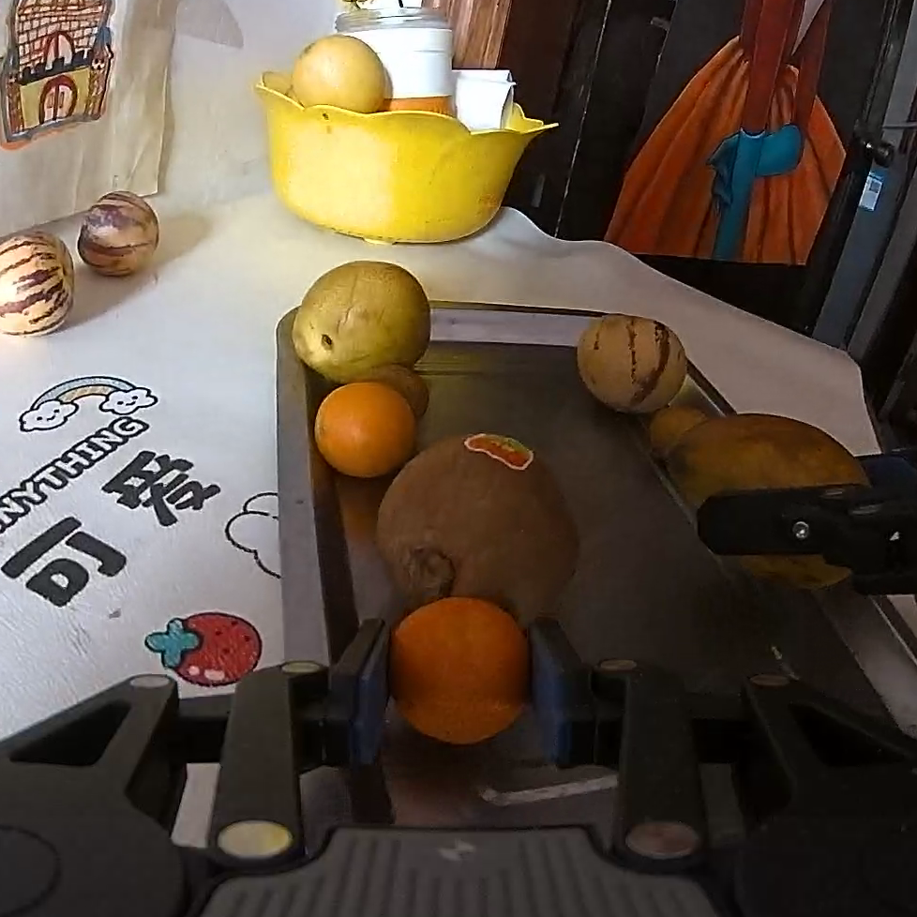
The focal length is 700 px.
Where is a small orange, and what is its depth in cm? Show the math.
Location: (459, 659)
Endpoints: (459, 597), (459, 744)
Span in the image = 744 - 597 = 147 px
Actual span ≈ 3.1 cm
Distance = focal length · actual span / span in the image = 700 · 3.1 / 147 = 14.8 cm
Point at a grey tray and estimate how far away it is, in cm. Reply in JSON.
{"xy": [647, 595], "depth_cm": 22.4}
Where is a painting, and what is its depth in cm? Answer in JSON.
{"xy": [58, 62], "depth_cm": 28.5}
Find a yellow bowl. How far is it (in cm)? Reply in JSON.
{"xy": [392, 176], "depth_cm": 40.4}
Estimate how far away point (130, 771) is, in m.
0.07
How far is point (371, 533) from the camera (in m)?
0.23
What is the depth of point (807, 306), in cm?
128.2
